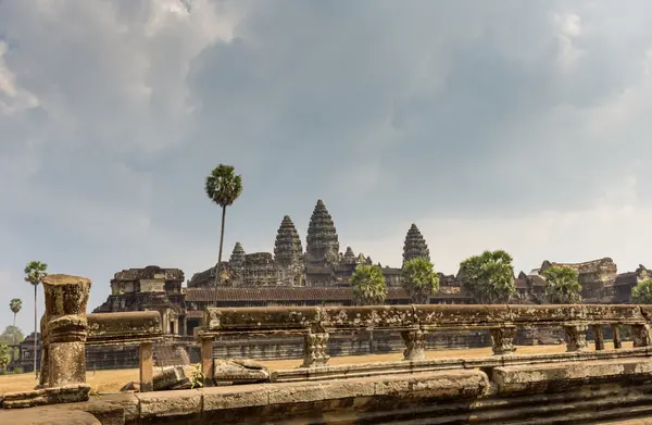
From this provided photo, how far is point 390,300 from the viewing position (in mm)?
65500

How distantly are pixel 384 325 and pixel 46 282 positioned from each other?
450 cm

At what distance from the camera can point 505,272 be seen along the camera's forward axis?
59.3 meters

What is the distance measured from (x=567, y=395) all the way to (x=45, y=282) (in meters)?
5.47

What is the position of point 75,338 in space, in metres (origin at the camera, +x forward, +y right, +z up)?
(4.79, -2.38, -1.20)

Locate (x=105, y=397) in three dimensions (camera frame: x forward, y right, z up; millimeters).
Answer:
(4191, -1832, -1538)

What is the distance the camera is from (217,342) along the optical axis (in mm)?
42344

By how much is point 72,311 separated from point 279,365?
31.5 m

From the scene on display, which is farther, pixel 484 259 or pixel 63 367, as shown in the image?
pixel 484 259

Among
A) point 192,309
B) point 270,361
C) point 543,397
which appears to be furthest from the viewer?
point 192,309

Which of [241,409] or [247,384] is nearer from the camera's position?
[241,409]

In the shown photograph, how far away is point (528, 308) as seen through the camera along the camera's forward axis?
27.7 feet

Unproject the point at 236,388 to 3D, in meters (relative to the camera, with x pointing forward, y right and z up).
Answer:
(4.49, -0.80, -1.57)

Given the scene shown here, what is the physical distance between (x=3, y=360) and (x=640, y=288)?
7454cm

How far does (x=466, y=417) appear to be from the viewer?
4.94 metres

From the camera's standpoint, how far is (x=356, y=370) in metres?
6.96

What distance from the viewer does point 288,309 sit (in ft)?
22.9

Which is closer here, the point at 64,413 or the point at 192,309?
the point at 64,413

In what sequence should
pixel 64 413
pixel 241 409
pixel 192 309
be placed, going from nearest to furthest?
pixel 64 413, pixel 241 409, pixel 192 309

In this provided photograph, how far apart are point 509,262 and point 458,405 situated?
58.7 metres

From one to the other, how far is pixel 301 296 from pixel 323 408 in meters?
58.4

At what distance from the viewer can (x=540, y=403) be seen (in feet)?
17.3

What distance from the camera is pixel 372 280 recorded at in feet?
186
